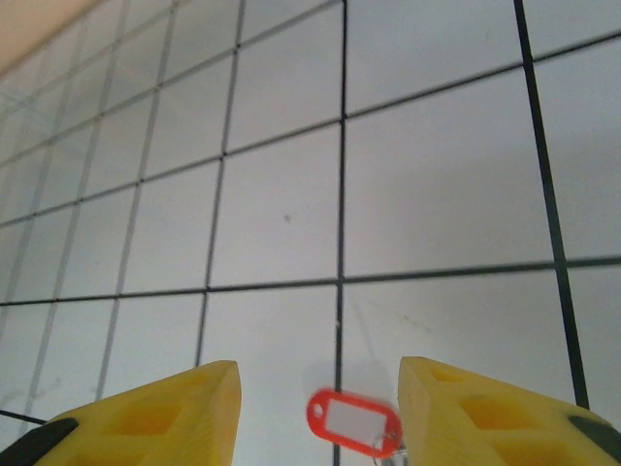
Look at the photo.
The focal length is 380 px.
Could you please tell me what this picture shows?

It shows a red tag with a white label and a metal ring on a white surface with dark grid lines, near two yellow gripper fingers.

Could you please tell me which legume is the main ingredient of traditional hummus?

Chickpeas

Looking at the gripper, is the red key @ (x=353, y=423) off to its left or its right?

right

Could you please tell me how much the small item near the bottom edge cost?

I can't tell from the photo.

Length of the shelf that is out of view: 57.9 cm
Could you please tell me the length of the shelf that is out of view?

57.9 cm

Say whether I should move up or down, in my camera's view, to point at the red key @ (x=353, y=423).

down

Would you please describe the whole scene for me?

A white surface marked with dark grid lines fills most of the view. A red tag with a white label and a shiny metal ring lies near the bottom, between two yellow gripper fingers. The upper left corner has a blurry, peach-coloured area.

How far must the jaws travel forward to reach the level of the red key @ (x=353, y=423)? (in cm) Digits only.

5.2

